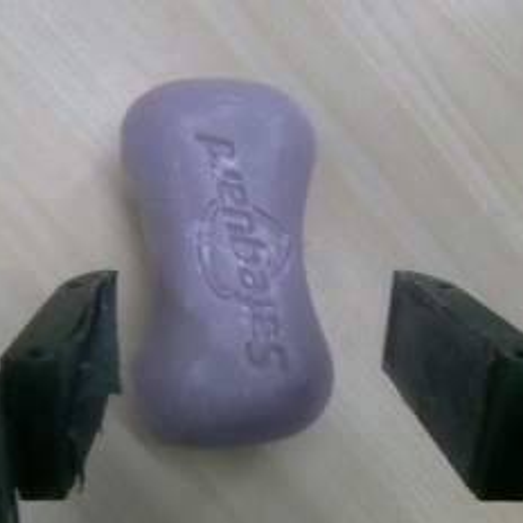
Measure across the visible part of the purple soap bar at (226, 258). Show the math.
True size: about 8.8 cm
Edge pixels: (218, 80), (236, 443)
Size in pixels = sqrt((236 - 218)^2 + (443 - 80)^2) = 363 px
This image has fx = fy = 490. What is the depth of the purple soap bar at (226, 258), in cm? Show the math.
Distance = focal length * true size / size in pixels = 490 * 8.8 / 363 = 11.9 cm
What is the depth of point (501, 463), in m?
0.072
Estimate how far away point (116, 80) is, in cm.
14.9
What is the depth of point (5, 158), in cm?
14.1
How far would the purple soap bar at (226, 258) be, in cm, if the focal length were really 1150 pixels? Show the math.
Distance = focal length * true size / size in pixels = 1150 * 8.8 / 363 = 27.9 cm
